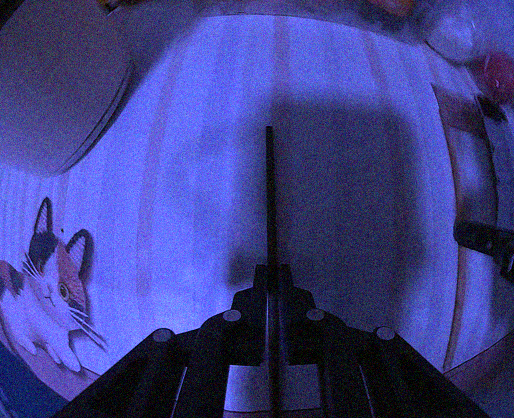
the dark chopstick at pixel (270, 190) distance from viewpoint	14 cm
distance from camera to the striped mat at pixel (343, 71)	15 cm
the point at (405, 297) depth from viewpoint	13 cm
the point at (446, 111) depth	15 cm
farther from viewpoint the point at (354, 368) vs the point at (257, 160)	The point at (257, 160)
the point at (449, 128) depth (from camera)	15 cm
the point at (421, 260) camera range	14 cm
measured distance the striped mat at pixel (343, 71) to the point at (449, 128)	12 cm
